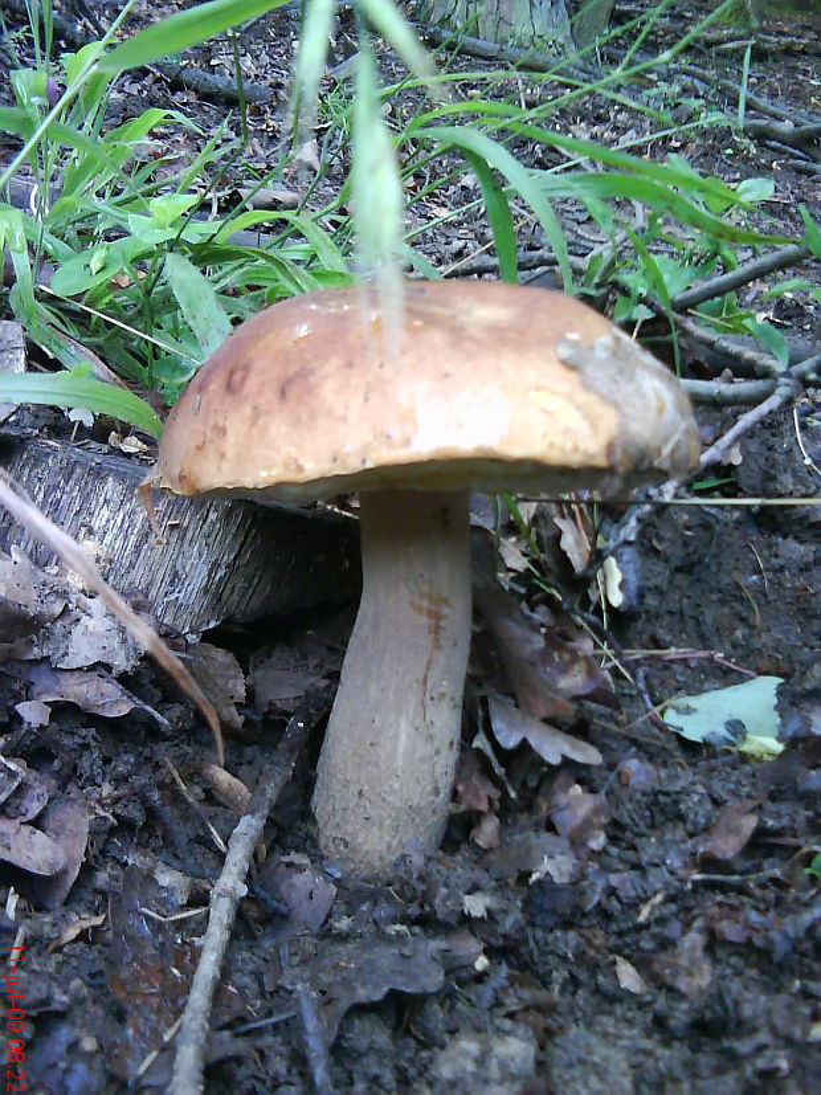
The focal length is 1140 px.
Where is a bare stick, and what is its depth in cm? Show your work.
Location: (740, 276)
Edges: (673, 305), (808, 248)
Size in pixels = sqrt((808 - 673)^2 + (305 - 248)^2) = 147 px
Real size: about 5.3 cm
Depth = focal length * real size / size in pixels = 1140 * 5.3 / 147 = 41.1 cm
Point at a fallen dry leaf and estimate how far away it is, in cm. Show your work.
Location: (376, 971)
Edges: (284, 987), (480, 947)
Size in pixels = sqrt((480 - 284)^2 + (987 - 947)^2) = 200 px
Real size: about 4.9 cm
Depth = focal length * real size / size in pixels = 1140 * 4.9 / 200 = 27.9 cm
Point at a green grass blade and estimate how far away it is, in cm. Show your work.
Location: (375, 178)
Edges: (362, 40), (383, 286)
Size in pixels = sqrt((383 - 362)^2 + (286 - 40)^2) = 247 px
Real size: about 3.9 cm
Depth = focal length * real size / size in pixels = 1140 * 3.9 / 247 = 18.0 cm
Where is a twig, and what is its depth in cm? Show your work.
Location: (752, 419)
Edges: (701, 465), (795, 379)
Size in pixels = sqrt((795 - 701)^2 + (465 - 379)^2) = 127 px
Real size: about 4.3 cm
Depth = focal length * real size / size in pixels = 1140 * 4.3 / 127 = 38.6 cm
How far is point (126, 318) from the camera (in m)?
0.41
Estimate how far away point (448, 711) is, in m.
0.32
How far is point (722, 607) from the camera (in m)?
0.41
